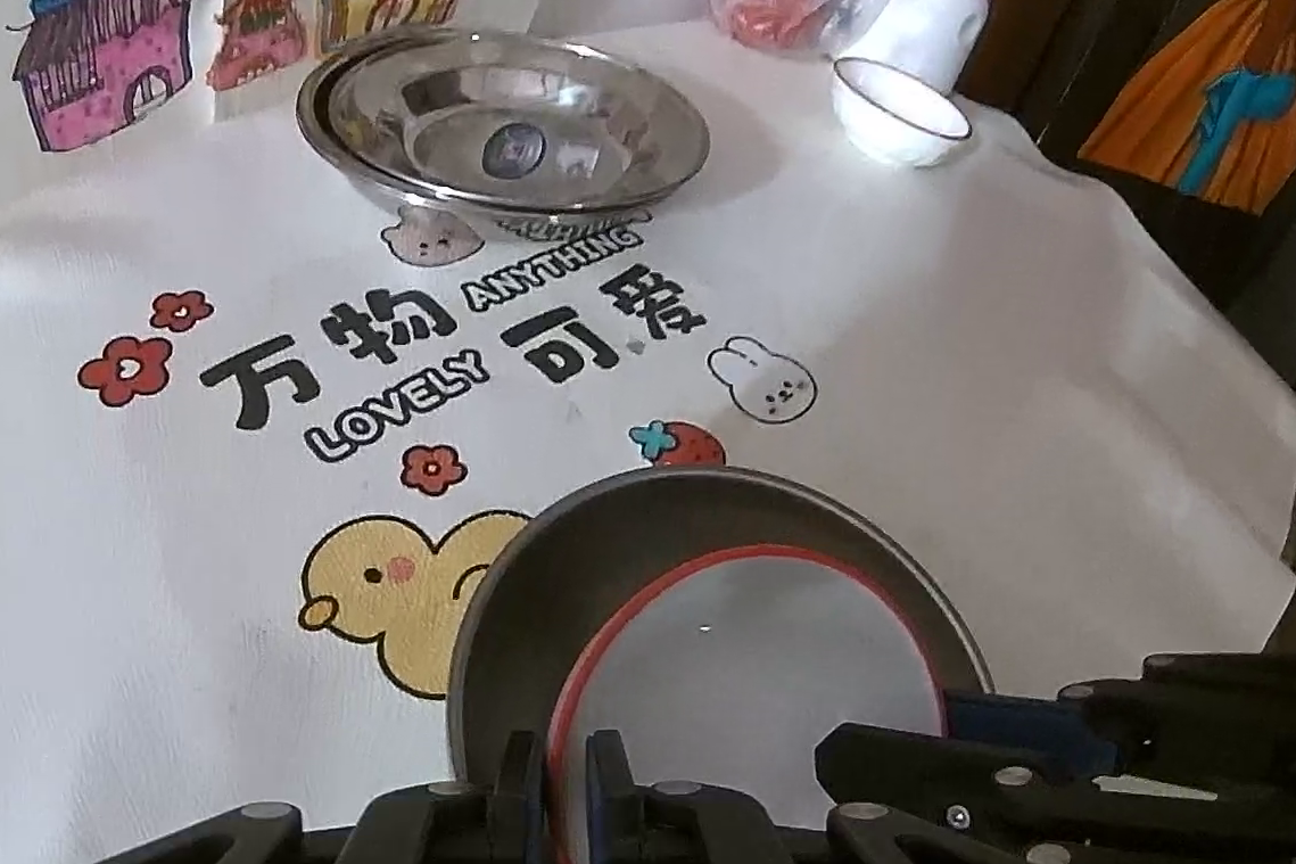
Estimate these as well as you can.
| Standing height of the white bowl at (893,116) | 3.7 cm |
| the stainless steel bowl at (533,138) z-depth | 34.3 cm |
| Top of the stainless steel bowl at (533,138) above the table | 3.0 cm |
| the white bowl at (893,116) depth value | 38.7 cm |
